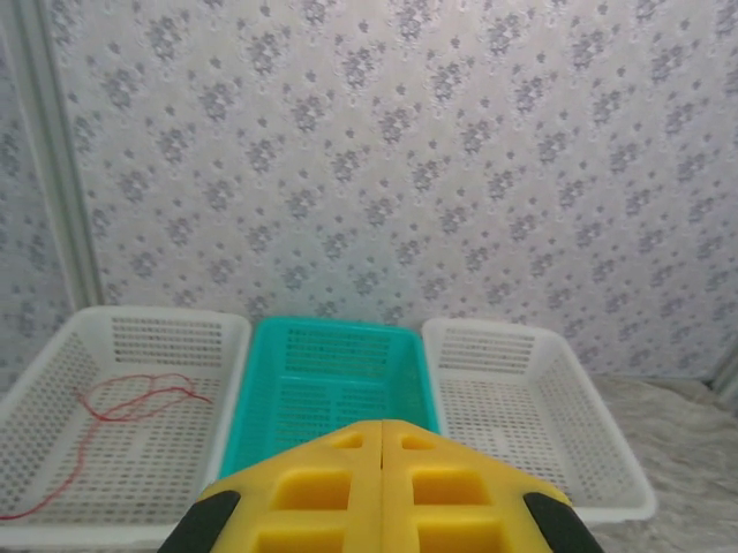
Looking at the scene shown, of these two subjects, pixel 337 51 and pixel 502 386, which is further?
pixel 502 386

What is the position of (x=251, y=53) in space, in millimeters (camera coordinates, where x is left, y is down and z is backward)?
(150, -273, -549)

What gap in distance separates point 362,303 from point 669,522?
21.98 inches

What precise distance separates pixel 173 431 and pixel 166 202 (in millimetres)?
327

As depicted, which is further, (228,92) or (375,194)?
(375,194)

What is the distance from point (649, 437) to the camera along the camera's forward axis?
2.558 ft

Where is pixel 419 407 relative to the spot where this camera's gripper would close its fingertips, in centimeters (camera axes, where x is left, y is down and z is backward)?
(-6.2, 15.1, -55.3)

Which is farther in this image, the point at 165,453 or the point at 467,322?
the point at 467,322

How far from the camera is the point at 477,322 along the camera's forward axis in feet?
2.64

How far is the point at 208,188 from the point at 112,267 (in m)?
0.21

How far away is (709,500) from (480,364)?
0.40 m

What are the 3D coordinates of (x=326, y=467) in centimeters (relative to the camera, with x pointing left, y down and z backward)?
(0.8, 3.0, -7.2)

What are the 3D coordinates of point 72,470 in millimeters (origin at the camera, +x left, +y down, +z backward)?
(386, 247, -570)

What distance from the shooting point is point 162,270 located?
70.2cm

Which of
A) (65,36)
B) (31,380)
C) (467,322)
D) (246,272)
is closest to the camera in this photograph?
(65,36)

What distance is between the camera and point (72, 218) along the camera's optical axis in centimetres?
62.2

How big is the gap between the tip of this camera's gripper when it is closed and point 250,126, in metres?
0.58

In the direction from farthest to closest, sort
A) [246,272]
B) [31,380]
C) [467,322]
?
[467,322] > [246,272] > [31,380]

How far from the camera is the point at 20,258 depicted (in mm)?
546

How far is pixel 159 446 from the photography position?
617 millimetres

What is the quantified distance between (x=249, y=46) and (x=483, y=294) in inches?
20.41

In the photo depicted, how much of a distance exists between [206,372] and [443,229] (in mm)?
445

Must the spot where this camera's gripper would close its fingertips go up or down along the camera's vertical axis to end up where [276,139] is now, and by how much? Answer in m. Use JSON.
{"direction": "up", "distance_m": 0.220}

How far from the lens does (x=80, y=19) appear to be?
0.51 m

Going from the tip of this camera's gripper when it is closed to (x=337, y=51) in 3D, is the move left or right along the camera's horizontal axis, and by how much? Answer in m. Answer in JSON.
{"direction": "left", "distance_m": 0.047}

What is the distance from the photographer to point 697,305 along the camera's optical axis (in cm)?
84.5

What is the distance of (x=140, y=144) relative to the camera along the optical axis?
23.47 inches
